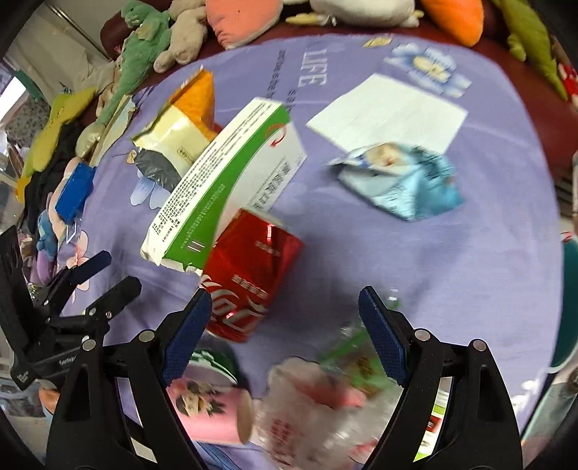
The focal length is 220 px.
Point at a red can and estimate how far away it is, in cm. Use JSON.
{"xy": [249, 260], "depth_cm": 14.5}
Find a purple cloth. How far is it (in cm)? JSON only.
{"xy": [468, 273], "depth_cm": 13.9}
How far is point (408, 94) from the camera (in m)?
0.195
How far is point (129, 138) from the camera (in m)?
0.357
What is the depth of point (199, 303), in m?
0.097
